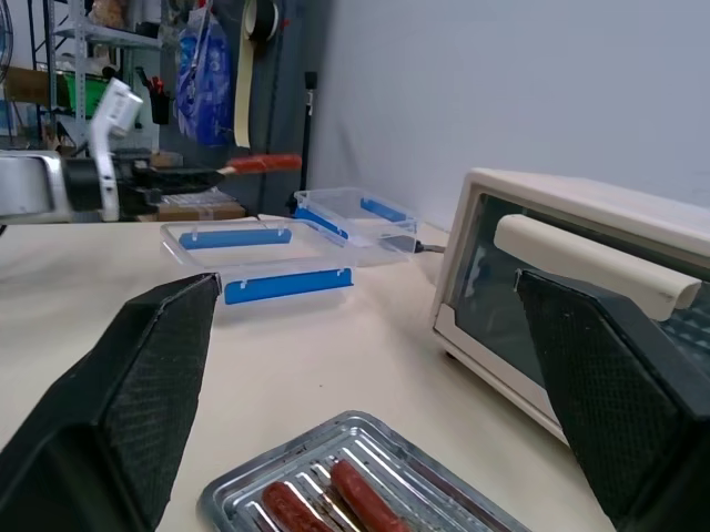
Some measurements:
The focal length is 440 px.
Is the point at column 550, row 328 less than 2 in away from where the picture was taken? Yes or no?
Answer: No
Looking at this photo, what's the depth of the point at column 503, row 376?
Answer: Its depth is about 35.0 cm.
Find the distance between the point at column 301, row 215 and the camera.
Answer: About 70.9 cm from the camera.
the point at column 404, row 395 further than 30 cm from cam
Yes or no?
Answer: Yes
